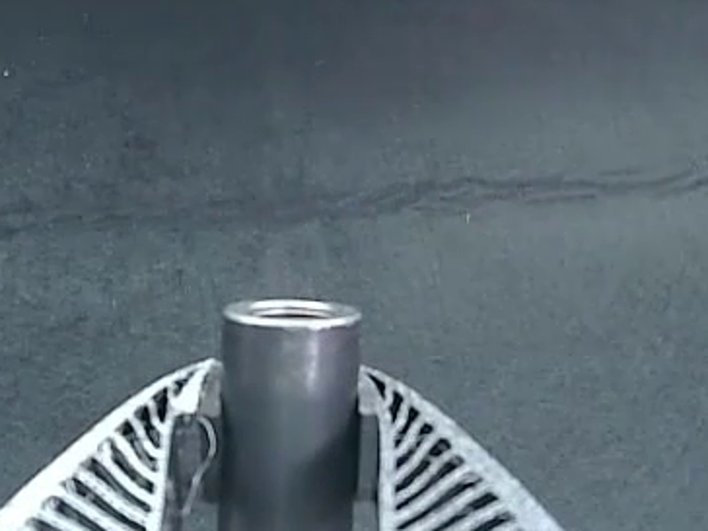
<question>What's the distance to point (x=701, y=477) from the camera position? Round it.</question>
<answer>36 centimetres</answer>
<question>Point (x=144, y=160) and point (x=94, y=397): distance? Round it.</question>
<answer>11 centimetres</answer>
<question>what is distance of point (x=94, y=397) to the camera
Round it.</question>
<answer>32 centimetres</answer>
